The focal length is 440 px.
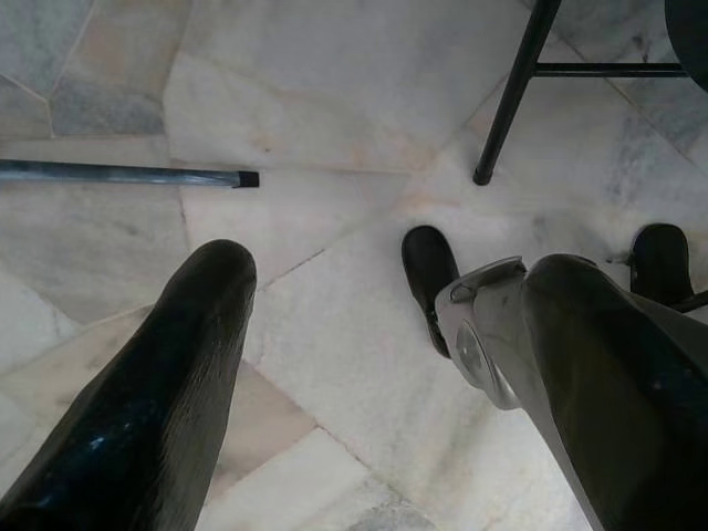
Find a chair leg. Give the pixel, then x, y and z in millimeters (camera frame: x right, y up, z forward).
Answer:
[514,93], at (148, 163, 416)

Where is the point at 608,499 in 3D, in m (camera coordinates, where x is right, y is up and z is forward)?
(0.040, -0.037, 0.070)

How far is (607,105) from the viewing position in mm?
558

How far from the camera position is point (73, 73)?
21.60 inches

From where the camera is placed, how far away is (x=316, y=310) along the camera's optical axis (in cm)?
58.8

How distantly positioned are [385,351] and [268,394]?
0.545 feet

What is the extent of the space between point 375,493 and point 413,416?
119mm

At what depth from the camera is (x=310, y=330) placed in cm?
58.9

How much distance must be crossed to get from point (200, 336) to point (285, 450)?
581mm

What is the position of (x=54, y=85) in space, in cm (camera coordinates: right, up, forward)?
(-37.8, 22.6, 55.0)

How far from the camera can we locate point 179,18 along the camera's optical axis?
21.51 inches

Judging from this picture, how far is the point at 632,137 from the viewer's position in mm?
562

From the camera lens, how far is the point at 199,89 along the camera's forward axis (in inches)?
21.94

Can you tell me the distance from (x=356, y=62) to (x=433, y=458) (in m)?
0.525

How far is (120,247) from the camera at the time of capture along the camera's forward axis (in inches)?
22.28

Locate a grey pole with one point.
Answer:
[123, 175]
